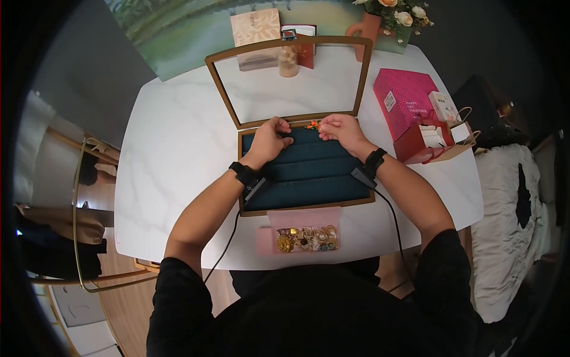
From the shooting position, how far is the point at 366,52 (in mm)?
296

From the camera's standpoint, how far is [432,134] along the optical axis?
1.250 feet

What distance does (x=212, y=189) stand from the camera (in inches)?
13.72

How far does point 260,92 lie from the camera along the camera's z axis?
0.558 meters

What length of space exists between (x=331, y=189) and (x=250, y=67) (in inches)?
20.70

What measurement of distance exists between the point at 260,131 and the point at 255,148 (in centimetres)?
4.6

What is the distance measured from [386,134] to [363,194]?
0.224m

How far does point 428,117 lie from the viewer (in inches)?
15.03

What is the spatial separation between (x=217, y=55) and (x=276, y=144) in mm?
250

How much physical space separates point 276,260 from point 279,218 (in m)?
0.110

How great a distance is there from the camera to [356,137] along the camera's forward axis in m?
0.408

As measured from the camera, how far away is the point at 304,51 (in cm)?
49.7

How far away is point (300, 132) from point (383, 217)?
0.334 meters

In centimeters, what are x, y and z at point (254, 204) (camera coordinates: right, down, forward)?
(-9.2, 5.1, 45.9)

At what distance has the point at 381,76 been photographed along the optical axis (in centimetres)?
44.3

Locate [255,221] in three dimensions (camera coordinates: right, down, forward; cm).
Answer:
(-9.1, 9.4, 45.7)

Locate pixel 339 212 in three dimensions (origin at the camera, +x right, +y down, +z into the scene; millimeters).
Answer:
(123, 71, 454)

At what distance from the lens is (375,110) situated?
0.513m
